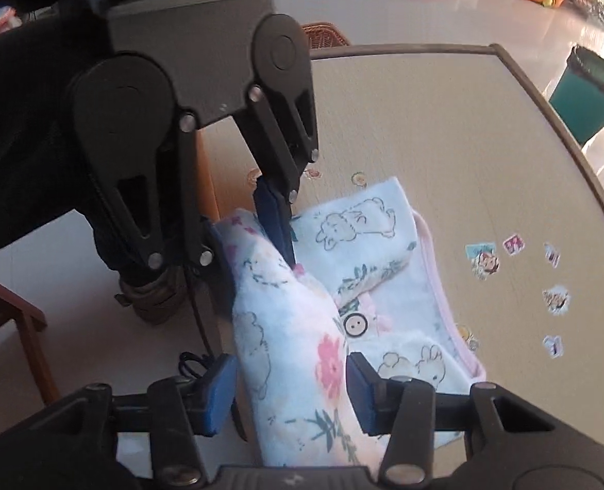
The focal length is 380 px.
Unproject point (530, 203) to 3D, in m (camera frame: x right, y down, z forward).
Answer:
(0.204, -0.040, 0.299)

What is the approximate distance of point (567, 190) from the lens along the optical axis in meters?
0.311

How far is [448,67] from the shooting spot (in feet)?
1.209

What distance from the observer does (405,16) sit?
115.6 cm

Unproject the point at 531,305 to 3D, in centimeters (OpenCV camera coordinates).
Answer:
(17.9, 4.4, 25.7)

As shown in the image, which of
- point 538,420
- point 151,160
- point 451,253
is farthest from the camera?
point 451,253

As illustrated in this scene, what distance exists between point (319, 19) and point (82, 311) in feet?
3.608

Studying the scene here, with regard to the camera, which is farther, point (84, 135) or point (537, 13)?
point (537, 13)

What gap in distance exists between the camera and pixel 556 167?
0.322 m

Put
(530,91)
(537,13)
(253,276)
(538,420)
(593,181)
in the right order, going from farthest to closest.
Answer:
(537,13) → (530,91) → (593,181) → (253,276) → (538,420)

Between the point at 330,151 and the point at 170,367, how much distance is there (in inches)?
20.89

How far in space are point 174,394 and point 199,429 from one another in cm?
1.2

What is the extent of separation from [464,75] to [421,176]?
0.551 feet

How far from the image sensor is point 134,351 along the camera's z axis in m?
0.654

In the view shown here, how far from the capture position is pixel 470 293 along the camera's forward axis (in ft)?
0.848

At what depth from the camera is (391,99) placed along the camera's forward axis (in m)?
0.336

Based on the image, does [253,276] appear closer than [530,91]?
Yes

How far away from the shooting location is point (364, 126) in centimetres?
31.7

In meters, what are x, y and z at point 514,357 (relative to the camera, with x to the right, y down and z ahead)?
(0.155, 0.079, 0.240)

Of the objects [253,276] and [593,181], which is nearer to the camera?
[253,276]

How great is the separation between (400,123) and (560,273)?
19.2cm

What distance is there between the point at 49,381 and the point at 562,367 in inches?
27.36

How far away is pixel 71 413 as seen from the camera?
0.069 meters
